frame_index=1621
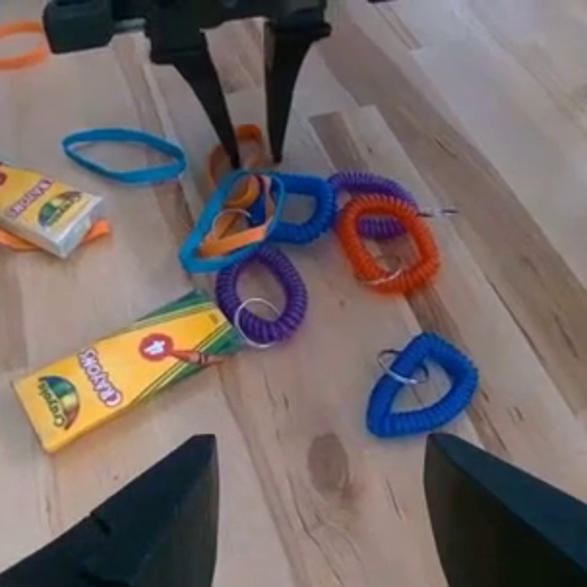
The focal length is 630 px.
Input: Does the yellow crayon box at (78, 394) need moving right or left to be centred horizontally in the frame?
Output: right
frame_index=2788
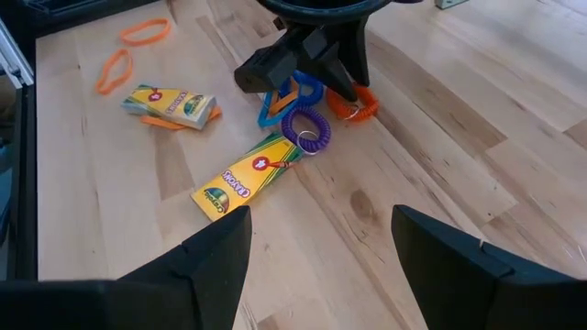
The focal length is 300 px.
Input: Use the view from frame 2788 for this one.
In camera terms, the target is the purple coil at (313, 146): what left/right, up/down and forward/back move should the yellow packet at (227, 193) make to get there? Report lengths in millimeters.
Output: 72 mm right, 40 mm up, 29 mm forward
